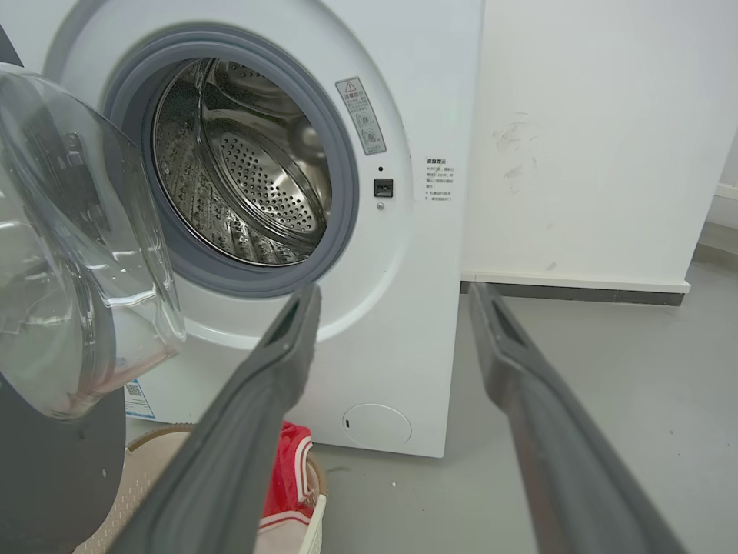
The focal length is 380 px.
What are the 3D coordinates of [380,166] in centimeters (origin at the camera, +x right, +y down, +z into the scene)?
(1.2, -12.7, 43.3)

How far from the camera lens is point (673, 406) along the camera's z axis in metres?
0.73

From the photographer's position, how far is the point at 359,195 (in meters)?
0.46

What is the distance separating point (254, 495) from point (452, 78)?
38.5 centimetres

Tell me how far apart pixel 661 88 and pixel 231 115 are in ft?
3.13

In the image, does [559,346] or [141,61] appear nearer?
[141,61]

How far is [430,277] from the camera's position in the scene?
1.530 feet

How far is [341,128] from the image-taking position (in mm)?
426

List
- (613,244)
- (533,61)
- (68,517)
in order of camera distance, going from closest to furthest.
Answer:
(68,517) < (533,61) < (613,244)

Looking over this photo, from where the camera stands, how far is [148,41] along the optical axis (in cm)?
42.4

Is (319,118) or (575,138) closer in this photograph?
(319,118)

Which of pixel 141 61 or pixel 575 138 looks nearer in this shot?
pixel 141 61

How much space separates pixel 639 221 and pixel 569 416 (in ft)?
3.66

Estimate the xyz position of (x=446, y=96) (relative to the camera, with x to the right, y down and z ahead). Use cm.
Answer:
(7.5, -17.8, 36.8)

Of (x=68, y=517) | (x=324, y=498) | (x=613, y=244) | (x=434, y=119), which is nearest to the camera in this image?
(x=68, y=517)

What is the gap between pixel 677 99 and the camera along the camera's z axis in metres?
0.81

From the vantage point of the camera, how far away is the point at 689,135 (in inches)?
32.81

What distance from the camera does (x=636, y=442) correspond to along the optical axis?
0.67 metres

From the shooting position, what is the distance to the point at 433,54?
353 mm

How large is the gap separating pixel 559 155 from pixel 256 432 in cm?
102.2

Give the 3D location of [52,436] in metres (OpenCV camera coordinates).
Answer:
(-0.196, 0.099, 0.237)

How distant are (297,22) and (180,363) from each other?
51.9 cm

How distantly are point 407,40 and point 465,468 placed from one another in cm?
64.0
